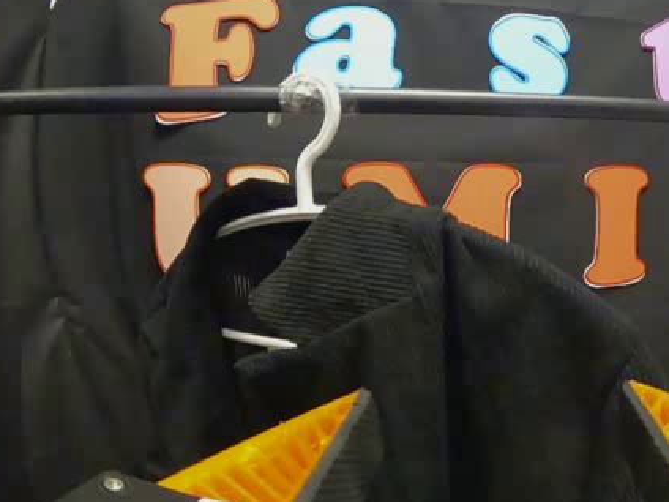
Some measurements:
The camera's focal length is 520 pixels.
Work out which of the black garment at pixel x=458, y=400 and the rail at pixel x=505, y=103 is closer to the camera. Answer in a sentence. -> The black garment is nearer the lens.
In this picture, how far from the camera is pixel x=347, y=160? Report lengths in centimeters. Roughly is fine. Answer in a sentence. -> It's roughly 102 centimeters from the lens.
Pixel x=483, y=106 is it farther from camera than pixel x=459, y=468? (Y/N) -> Y.
